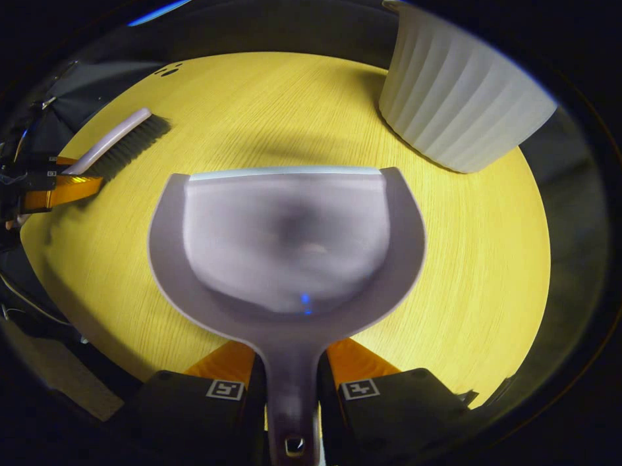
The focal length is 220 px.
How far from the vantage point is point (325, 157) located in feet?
0.675

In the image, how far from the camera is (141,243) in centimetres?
16.3

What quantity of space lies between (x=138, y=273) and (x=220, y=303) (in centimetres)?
10.2

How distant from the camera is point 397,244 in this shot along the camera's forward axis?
0.155 meters

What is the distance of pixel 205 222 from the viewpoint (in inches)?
6.28

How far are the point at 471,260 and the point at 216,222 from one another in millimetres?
263

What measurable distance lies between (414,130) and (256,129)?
0.594 ft

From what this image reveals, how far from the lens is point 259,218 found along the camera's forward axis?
0.163 m

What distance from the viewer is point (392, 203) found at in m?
0.166

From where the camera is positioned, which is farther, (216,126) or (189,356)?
(216,126)

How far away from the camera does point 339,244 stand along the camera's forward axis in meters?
0.163

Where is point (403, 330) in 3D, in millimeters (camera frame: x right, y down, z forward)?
(85, 97, 158)

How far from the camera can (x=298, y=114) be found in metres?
0.228

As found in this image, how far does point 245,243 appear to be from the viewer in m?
0.159

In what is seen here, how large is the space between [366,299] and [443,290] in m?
0.096

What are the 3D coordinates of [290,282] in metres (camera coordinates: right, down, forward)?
(-0.015, 0.042, 0.155)

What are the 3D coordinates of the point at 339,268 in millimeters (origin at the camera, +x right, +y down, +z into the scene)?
(22, 31, 159)

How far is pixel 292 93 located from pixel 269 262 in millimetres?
277

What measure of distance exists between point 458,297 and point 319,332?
0.157m

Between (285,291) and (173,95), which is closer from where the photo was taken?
(285,291)
